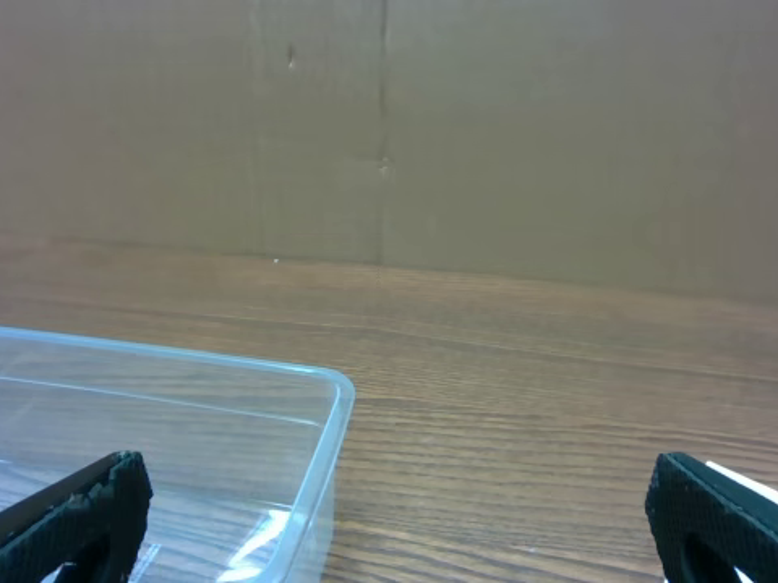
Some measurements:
Input: which way to nudge the arm for the container located at <8, 404>, left or right
Tell me briefly.
Output: Left, judging by the image.
Input: In the direction the fingers point, how far is the container located at <8, 404> ahead of the jaws? Report lengths in cm. Tell me briefly.
Output: That'd be 18.7cm.
